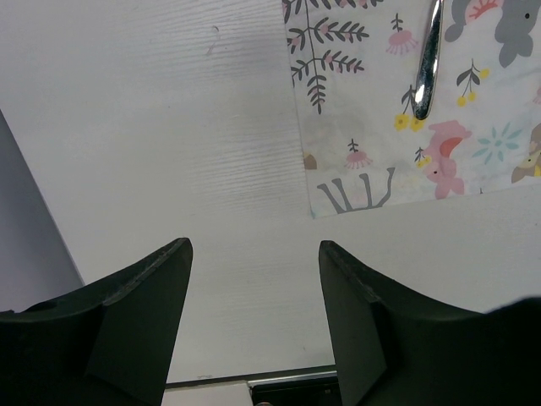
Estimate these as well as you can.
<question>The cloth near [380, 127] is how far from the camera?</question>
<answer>Maybe 11.3 in.</answer>
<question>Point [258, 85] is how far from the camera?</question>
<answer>Maybe 10.7 in.</answer>
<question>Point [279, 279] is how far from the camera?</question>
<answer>Maybe 14.1 in.</answer>
